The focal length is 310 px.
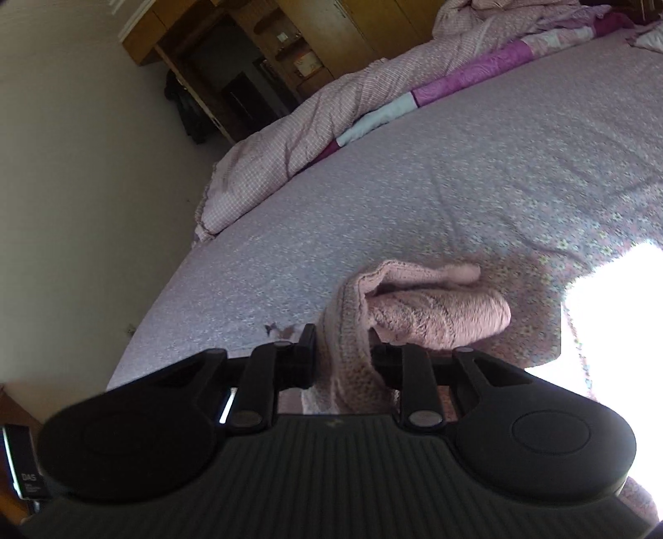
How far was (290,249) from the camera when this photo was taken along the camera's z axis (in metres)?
0.550

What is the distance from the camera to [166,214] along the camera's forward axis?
7.393 ft

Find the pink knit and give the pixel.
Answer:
(439, 319)

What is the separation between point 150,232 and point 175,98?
1.448 meters

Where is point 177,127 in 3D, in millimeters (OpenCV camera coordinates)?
(-1596, -1300, 2590)

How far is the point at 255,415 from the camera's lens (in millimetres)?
58

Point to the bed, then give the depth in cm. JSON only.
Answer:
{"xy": [373, 199], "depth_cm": 51.3}

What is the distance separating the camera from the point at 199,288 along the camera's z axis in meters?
0.698

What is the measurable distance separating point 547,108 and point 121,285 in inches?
90.82

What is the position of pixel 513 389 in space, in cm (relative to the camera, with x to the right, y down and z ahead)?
(4.2, 3.2, 6.0)

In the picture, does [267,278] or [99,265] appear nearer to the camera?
[267,278]

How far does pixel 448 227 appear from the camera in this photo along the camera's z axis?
0.343 m

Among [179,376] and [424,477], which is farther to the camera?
[179,376]

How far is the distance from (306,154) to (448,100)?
45.6 centimetres

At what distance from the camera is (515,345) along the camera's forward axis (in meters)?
0.196

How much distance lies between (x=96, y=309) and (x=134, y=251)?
545 millimetres

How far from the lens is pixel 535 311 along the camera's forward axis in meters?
0.204

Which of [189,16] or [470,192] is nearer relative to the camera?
[470,192]

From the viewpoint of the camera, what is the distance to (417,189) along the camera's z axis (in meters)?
0.454
